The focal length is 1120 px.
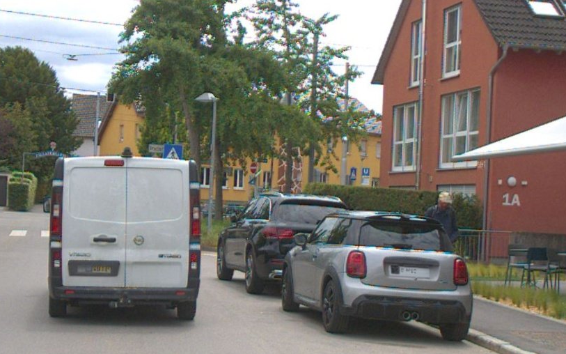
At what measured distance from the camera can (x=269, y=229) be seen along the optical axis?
17990 millimetres

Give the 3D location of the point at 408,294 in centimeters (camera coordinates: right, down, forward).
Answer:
(144, 130, 1328)

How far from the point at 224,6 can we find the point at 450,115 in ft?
35.7

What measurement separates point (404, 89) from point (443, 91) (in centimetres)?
330

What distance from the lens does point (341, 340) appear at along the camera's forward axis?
1264 cm

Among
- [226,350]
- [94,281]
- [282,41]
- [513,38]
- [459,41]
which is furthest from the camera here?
[282,41]

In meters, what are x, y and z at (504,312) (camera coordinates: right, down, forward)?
(3.13, 1.84, 16.44)

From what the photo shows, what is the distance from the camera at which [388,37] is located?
40470 millimetres

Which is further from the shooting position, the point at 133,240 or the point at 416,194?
the point at 416,194

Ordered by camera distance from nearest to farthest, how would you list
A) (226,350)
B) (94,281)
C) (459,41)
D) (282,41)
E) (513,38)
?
1. (226,350)
2. (94,281)
3. (513,38)
4. (459,41)
5. (282,41)

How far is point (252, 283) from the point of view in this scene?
732 inches

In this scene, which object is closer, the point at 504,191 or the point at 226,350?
the point at 226,350

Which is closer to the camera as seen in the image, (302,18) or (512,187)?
(512,187)

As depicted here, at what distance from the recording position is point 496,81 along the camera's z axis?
107ft

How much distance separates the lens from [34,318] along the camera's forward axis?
13.4 metres

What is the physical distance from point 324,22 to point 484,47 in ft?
64.5

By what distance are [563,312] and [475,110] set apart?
19.0 metres

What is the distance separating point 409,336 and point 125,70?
22.5 meters

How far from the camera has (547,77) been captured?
33.0 m

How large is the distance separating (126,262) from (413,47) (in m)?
27.5

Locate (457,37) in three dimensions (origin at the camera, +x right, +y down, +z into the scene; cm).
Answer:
(535, -408, 3557)

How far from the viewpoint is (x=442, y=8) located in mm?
36634

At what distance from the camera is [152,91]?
34.6 metres
